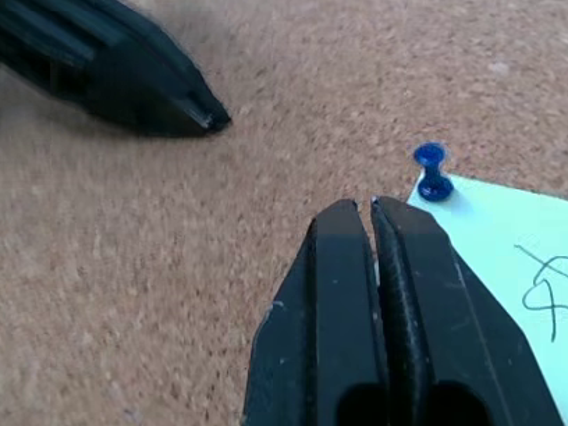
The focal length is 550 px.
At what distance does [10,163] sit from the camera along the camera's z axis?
6.23 inches

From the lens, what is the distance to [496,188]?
0.398 ft

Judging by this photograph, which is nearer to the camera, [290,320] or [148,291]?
[290,320]

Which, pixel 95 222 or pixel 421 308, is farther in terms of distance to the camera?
pixel 95 222

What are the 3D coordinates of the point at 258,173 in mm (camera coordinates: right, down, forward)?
(-6, -10, 138)

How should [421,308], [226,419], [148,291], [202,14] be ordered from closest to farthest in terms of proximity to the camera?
[421,308], [226,419], [148,291], [202,14]

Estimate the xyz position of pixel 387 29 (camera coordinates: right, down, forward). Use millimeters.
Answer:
(34, -61, 176)

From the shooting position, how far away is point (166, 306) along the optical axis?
0.377 ft

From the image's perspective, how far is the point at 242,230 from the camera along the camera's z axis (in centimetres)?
12.6

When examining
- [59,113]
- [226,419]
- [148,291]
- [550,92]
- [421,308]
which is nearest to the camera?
[421,308]

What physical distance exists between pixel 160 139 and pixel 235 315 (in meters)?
0.064

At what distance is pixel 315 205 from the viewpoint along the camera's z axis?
0.127 metres

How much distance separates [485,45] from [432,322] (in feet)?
0.405

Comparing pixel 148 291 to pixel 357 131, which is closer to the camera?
pixel 148 291

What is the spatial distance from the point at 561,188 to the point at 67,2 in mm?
131

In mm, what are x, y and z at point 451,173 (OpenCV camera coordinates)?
(40, -9, 127)

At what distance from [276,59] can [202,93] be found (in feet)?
0.118

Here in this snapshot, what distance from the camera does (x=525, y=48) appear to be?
157mm

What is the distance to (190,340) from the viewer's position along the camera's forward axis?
0.357 feet

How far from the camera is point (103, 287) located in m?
0.121

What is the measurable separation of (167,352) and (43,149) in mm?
84

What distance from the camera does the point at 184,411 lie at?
9.9 centimetres

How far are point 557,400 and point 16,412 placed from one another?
95mm
